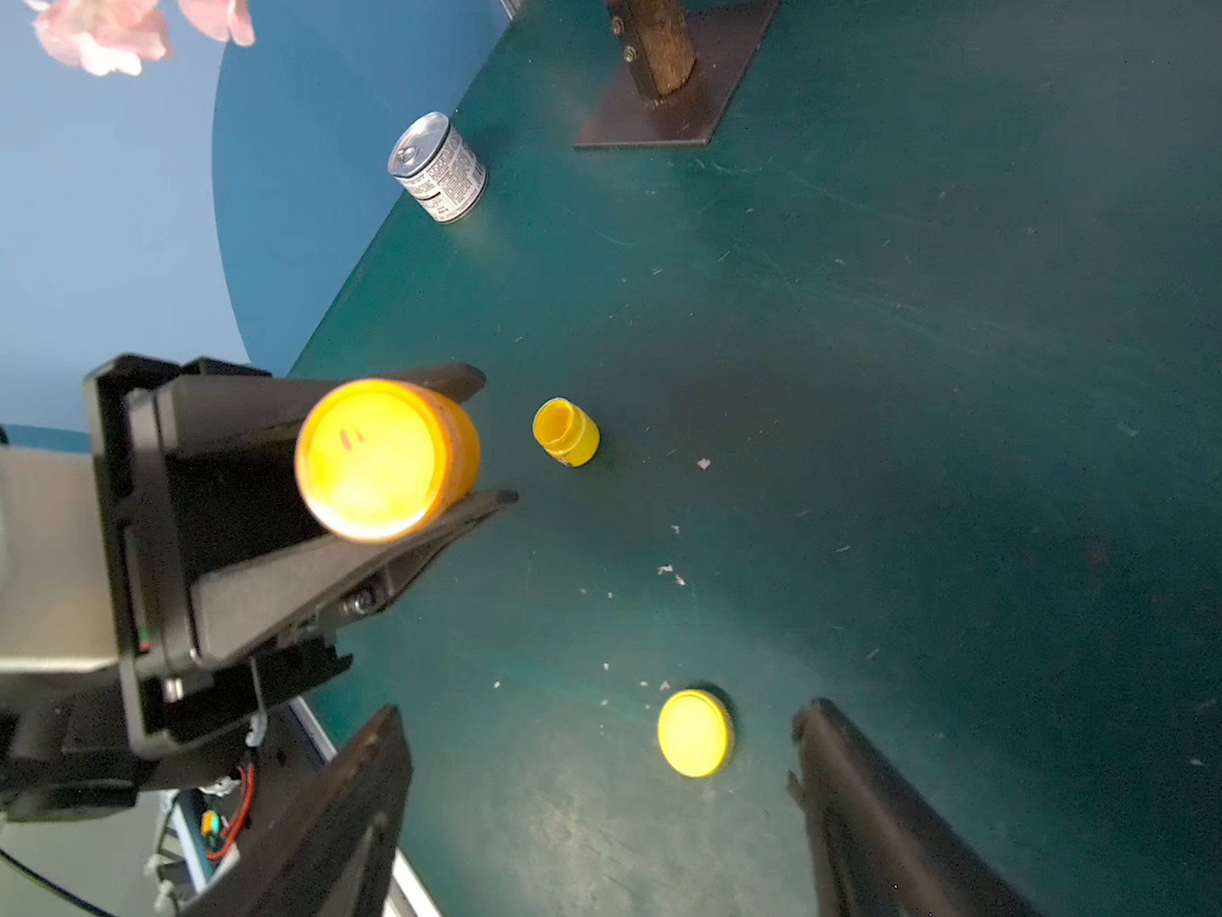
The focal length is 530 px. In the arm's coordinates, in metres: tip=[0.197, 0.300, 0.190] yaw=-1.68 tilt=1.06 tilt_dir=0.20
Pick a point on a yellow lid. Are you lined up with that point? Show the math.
Yellow lid: pixel (692, 719)
Going straight down, the gripper lands at: (786, 756)
Gap right in the image ≈ -0.039 m
Gap up in the image ≈ 0.015 m
Image right, in the arm's axes = (cos(yaw), sin(yaw)) = (cos(-1.68), sin(-1.68)) = (-0.109, -0.994)
Image up, in the arm's axes = (-sin(yaw), cos(yaw)) = (0.994, -0.109)
Move = gap right × image right + gap up × image up = -0.039 × (-0.109, -0.994) + 0.015 × (0.994, -0.109) = (0.019, 0.037) m
Goal = tip + move = (0.197, 0.300) + (0.019, 0.037) = (0.216, 0.337) m
Distance to move = √(0.019² + 0.037²) = 0.042 m
Lined up (within 0.02 m)? 0.042 ≥ 0.02, so no
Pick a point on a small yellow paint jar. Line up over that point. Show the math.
Small yellow paint jar: pixel (567, 433)
Going straight down, the gripper lands at: (786, 756)
Gap right in the image ≈ -0.095 m
Gap up in the image ≈ 0.162 m
Image right, in the arm's axes = (cos(yaw), sin(yaw)) = (cos(-1.68), sin(-1.68)) = (-0.109, -0.994)
Image up, in the arm's axes = (-sin(yaw), cos(yaw)) = (0.994, -0.109)
Move = gap right × image right + gap up × image up = -0.095 × (-0.109, -0.994) + 0.162 × (0.994, -0.109) = (0.171, 0.077) m
Goal = tip + move = (0.197, 0.300) + (0.171, 0.077) = (0.368, 0.377) m
Distance to move = √(0.171² + 0.077²) = 0.188 m
Lined up already (within 0.02 m)? 0.188 ≥ 0.02, so no
